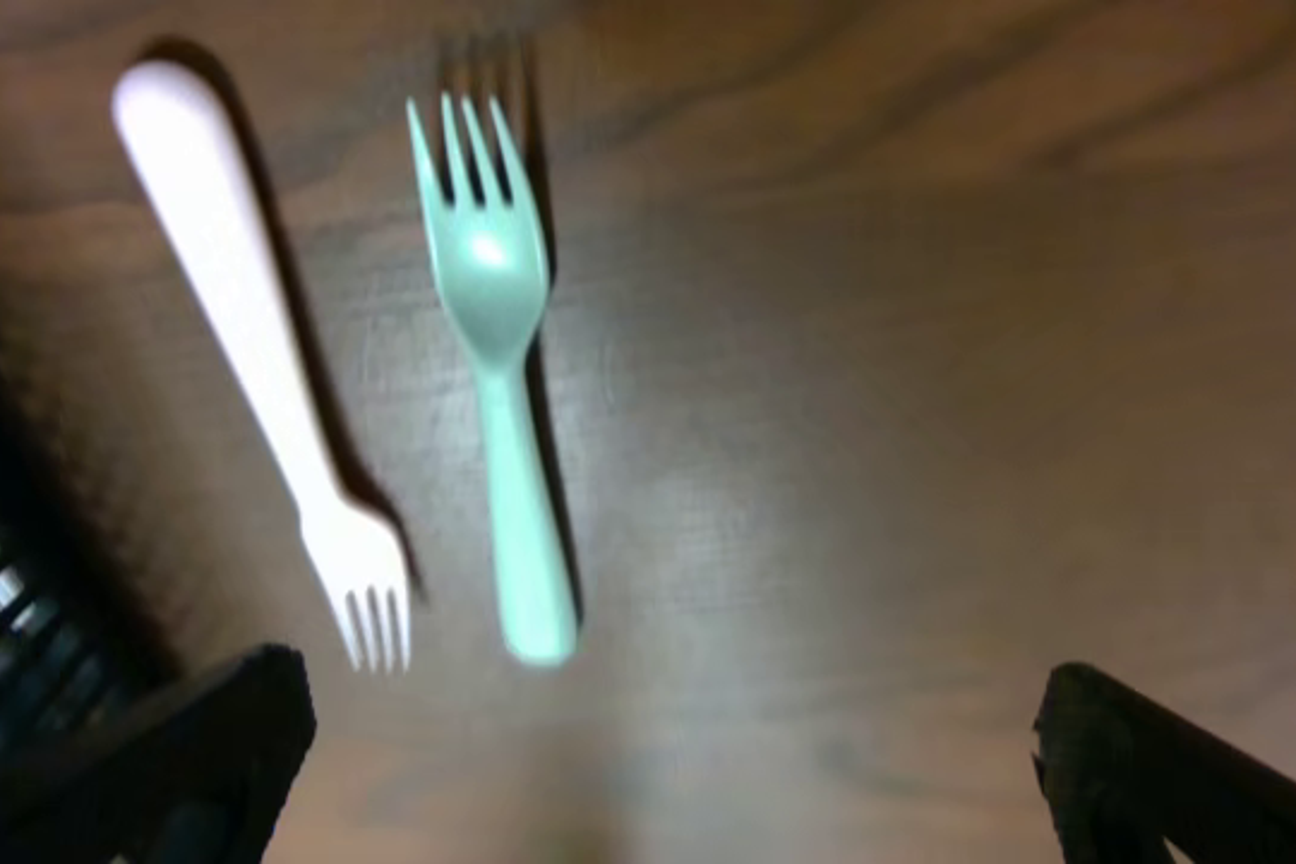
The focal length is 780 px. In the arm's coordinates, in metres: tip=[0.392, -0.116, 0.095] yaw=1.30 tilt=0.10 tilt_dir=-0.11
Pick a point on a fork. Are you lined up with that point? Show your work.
Fork: pixel (171, 111)
Going straight down, the gripper lands at: (663, 358)
Error right in the picture ≈ -0.098 m
Error up in the picture ≈ 0.055 m
Picture right, in the arm's axes = (cos(yaw), sin(yaw)) = (cos(1.30), sin(1.30)) = (0.267, 0.964)
Picture up, in the arm's axes = (-sin(yaw), cos(yaw)) = (-0.964, 0.267)
Move = error right · picture right + error up · picture up = -0.098 · (0.267, 0.964) + 0.055 · (-0.964, 0.267) = (-0.079, -0.080) m
New position = tip + move = (0.392, -0.116) + (-0.079, -0.080) = (0.313, -0.196) m
Length of the move = √((-0.079)² + (-0.080)²) = 0.112 m
Lined up (within 0.02 m)? 0.112 ≥ 0.02, so no
